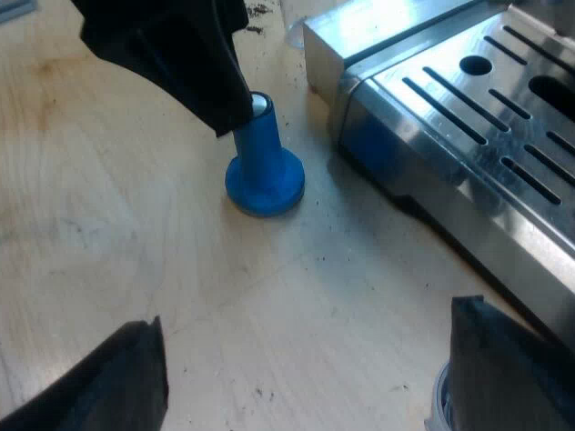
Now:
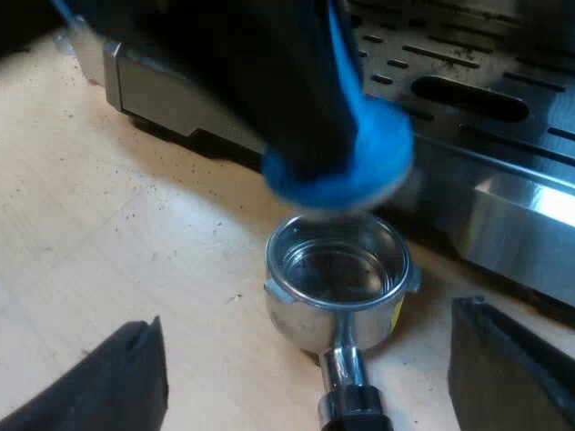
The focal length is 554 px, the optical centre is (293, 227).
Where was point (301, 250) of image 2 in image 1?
hidden
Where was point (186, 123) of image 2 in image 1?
[399, 186]
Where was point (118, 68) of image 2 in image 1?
[348, 106]
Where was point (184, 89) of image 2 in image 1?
[408, 158]
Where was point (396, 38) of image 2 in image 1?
out of view
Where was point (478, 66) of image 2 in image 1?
out of view
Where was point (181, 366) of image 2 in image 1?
out of view
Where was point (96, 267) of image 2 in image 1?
[282, 305]
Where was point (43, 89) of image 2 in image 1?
[267, 84]
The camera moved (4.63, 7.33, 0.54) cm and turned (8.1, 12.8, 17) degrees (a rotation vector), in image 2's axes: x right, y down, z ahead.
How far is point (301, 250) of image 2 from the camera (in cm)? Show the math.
Same point in image 1: hidden, so can't triangulate
Depth ≈ 25.1 cm
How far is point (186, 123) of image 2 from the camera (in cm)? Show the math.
Same point in image 1: (399, 186)
Lens distortion: small
With the camera's turn undone = (399, 186) rotated by (-8.1, -12.8, -17) degrees = (271, 253)
Disparity in y = 253 − 123 = 130 px
Pixels from centre = 253 − 227 = 26 px
Depth = (focal length × move down − pixels from centre × move ahead) / disparity = (554 × 7.33 − 26 × 0.54) / 130 = (4060.82 − 14.04) / 130 = 4046.78 / 130 = 31.1 cm
